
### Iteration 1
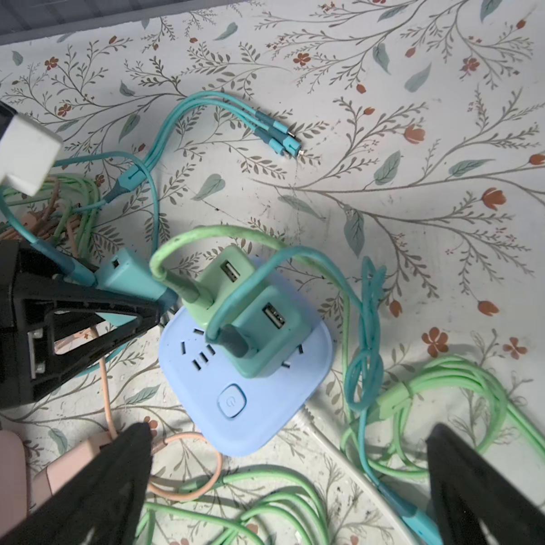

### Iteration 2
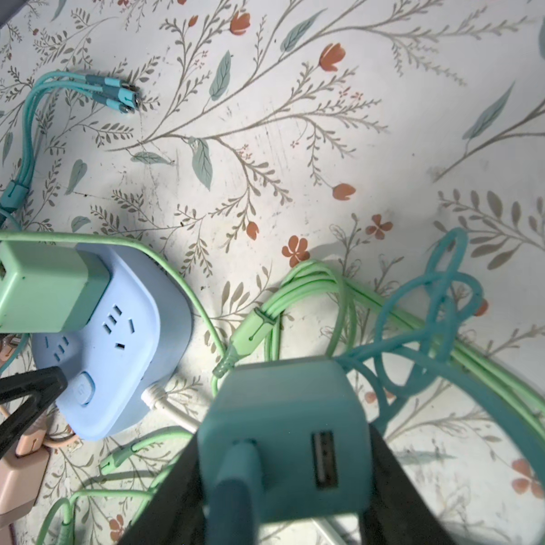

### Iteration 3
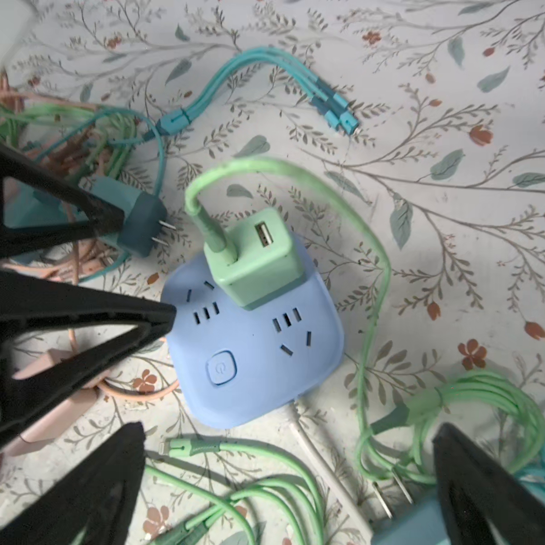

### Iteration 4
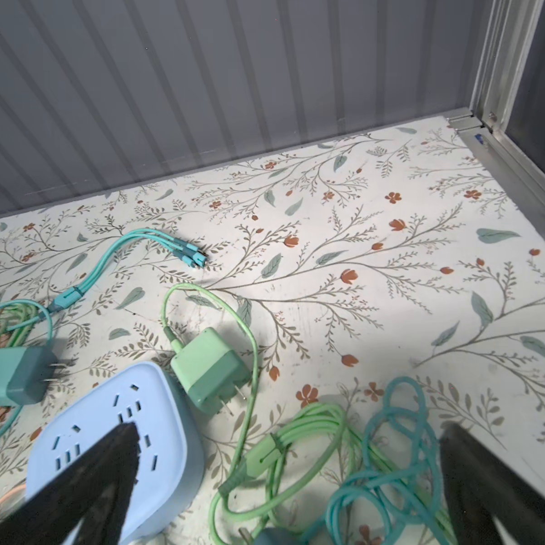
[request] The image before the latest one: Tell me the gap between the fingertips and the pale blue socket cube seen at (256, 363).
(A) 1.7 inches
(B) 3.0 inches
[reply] B
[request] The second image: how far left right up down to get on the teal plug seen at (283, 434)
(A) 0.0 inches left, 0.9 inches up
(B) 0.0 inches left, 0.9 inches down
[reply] A
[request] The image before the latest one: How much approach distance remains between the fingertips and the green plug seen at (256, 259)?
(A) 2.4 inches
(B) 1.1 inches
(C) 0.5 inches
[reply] A
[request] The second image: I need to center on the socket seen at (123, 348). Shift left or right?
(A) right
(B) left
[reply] B
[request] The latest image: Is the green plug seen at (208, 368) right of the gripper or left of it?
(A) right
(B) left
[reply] B
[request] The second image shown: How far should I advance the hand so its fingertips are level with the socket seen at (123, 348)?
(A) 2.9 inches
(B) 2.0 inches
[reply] A
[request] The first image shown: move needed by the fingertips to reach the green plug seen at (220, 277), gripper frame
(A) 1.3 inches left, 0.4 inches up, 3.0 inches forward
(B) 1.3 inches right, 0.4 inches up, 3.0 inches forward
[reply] A
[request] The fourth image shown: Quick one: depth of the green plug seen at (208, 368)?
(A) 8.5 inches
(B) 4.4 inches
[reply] A
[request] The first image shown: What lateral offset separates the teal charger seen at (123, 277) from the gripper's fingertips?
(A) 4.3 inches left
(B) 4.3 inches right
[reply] A
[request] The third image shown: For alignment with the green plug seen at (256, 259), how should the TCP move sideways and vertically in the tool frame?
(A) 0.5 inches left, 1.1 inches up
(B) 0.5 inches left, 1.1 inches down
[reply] A
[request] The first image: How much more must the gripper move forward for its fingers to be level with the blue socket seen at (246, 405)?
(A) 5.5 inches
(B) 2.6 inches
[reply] B
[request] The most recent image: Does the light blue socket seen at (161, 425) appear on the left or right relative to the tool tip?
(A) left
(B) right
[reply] A
